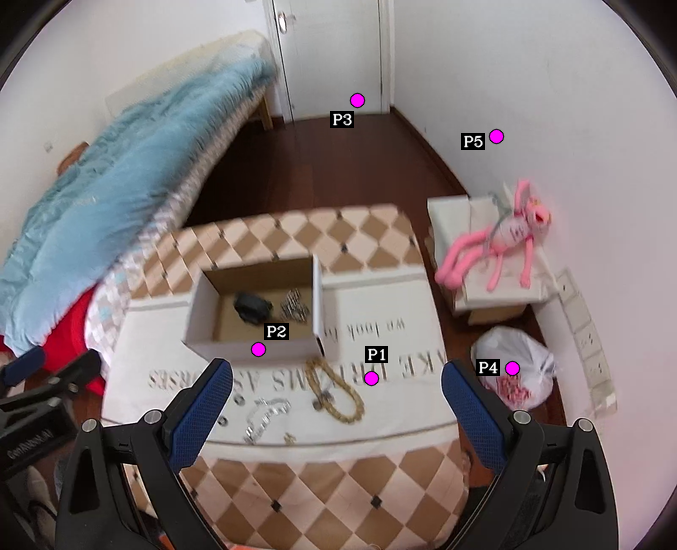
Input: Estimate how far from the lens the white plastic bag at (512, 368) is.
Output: Around 55.8 cm.
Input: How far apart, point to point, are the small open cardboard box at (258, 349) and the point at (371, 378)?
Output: Around 14.6 cm.
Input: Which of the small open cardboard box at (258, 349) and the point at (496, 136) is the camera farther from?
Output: The point at (496, 136).
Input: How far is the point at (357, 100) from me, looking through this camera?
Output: Around 181.0 cm.
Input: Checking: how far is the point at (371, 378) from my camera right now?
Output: Around 31.8 cm.
